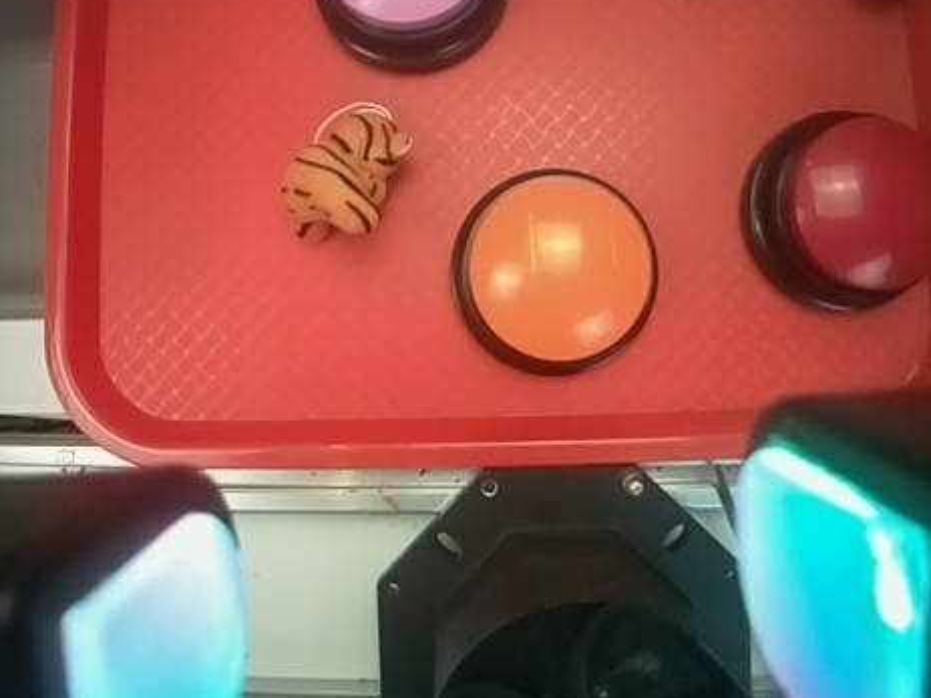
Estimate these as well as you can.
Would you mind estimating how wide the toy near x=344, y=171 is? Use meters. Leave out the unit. 0.039
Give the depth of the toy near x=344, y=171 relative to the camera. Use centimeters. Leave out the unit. 27.0
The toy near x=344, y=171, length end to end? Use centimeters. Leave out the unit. 6.4
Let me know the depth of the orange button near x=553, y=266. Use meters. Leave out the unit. 0.271
